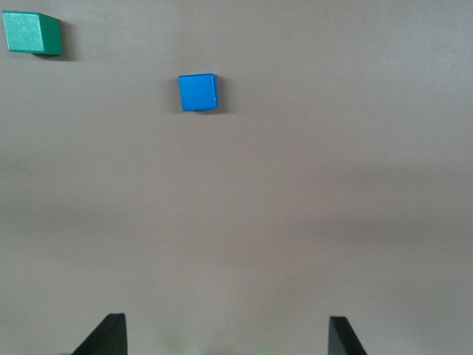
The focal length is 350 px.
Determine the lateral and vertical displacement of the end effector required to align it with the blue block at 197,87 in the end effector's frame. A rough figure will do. left: 7 cm, up: 18 cm
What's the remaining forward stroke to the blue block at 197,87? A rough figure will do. approx. 35 cm
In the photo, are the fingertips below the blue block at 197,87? yes
